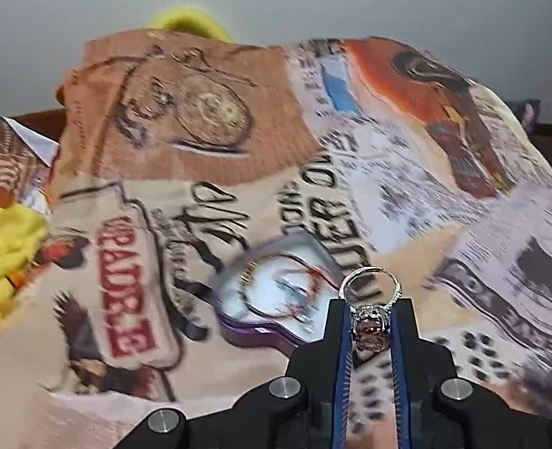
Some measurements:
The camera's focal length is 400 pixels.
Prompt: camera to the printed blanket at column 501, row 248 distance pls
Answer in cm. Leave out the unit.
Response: 31

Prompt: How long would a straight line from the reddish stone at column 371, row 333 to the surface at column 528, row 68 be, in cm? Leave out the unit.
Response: 199

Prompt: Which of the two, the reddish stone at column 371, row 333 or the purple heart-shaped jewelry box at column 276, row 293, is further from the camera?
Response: purple heart-shaped jewelry box

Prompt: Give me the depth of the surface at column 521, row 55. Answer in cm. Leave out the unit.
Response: 148

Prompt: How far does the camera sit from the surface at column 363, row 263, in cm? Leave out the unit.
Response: 33

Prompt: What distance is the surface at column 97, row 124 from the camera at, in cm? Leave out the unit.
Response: 49

